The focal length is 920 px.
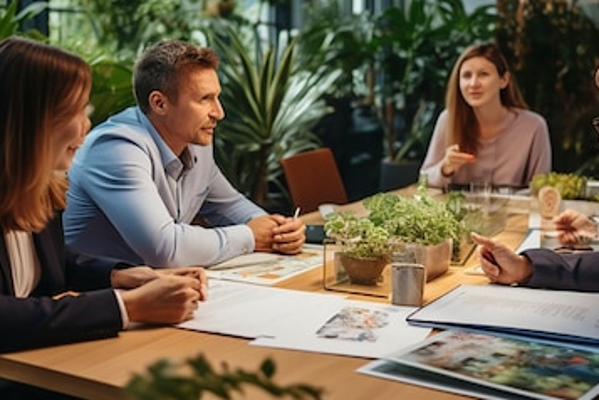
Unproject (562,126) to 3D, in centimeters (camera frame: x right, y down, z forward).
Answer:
(228, -63, 788)

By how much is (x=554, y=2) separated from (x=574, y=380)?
22.1 ft

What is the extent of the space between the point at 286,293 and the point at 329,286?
0.12m

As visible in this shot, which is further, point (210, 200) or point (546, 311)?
point (210, 200)

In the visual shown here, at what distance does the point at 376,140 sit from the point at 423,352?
5.90 m

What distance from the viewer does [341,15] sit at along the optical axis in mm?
8969

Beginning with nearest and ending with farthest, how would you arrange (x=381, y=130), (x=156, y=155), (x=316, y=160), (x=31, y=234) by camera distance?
(x=31, y=234)
(x=156, y=155)
(x=316, y=160)
(x=381, y=130)

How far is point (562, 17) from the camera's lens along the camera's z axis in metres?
7.68

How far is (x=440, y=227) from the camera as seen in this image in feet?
7.77

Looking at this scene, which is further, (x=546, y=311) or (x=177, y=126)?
(x=177, y=126)

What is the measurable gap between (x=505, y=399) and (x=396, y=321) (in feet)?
1.59

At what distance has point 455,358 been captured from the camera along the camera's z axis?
1.65m

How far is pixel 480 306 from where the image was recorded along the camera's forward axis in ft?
6.61

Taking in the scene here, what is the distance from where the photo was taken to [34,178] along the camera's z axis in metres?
1.86

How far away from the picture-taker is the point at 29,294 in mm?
2106

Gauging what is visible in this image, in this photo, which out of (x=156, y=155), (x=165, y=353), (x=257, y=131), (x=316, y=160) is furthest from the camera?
(x=257, y=131)

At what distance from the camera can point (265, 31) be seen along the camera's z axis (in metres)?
9.14

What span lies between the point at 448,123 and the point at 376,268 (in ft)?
7.28

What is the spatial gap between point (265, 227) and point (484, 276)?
664mm

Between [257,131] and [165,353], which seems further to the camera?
[257,131]

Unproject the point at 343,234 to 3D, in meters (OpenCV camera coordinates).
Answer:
(0.11, 0.08, 2.23)

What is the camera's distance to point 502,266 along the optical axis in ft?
7.36

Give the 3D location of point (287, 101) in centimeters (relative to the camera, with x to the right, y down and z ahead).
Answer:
(-8, -67, 630)
